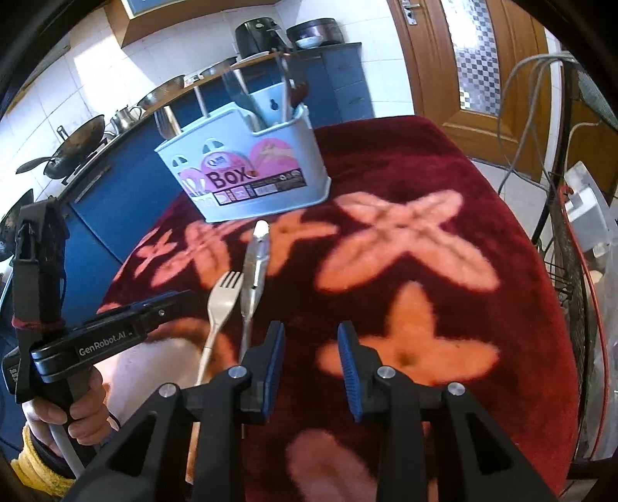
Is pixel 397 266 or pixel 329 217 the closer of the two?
pixel 397 266

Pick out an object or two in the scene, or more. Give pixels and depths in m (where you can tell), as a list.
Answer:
- pale blue plastic holder (247,181): 0.256 m
- dark red blanket (444,155): 0.267 m
- slim silver utensil (255,266): 0.211 m
- wooden door (474,58)
- white fork (223,299): 0.196 m

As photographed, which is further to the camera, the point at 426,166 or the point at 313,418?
the point at 426,166

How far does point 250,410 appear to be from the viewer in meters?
0.066

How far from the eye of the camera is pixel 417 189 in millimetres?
233

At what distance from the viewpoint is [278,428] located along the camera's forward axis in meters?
0.123

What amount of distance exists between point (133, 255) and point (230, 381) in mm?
391

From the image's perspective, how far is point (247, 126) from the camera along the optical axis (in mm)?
199

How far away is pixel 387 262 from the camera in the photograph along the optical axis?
0.577 feet

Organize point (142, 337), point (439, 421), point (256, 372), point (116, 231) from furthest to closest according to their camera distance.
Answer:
point (116, 231)
point (142, 337)
point (256, 372)
point (439, 421)

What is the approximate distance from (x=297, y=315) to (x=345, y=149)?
29.9 centimetres

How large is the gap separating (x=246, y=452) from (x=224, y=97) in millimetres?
931

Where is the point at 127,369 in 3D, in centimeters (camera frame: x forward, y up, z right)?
(18.4, -11.0, -19.9)

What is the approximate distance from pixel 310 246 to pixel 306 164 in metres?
0.095

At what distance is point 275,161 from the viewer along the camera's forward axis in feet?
0.760

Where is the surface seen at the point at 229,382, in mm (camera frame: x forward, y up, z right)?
(72, -39, -28)

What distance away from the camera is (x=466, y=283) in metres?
0.142

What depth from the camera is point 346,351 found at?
0.096m
